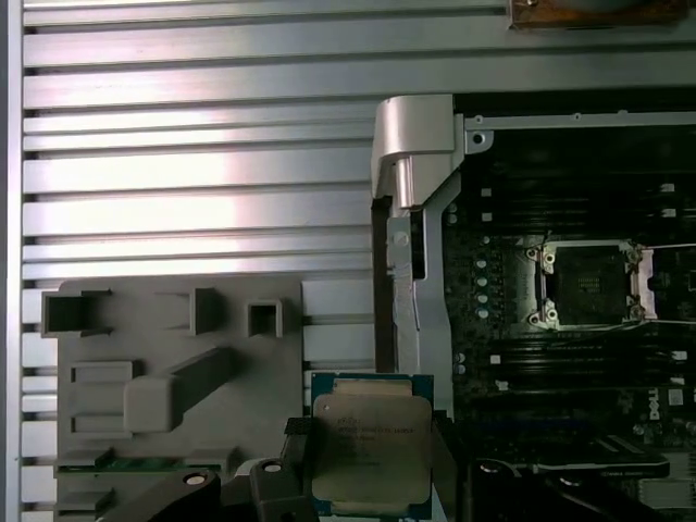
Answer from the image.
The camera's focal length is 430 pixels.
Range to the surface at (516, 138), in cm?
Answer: 23.2
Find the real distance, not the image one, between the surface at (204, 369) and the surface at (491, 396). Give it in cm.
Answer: 22.9
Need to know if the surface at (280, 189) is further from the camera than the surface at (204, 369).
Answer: yes
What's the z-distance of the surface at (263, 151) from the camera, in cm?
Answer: 39.3
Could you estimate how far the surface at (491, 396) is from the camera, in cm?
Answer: 35.5
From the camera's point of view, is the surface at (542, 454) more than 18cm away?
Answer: yes
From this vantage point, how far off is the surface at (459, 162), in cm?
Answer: 21.8
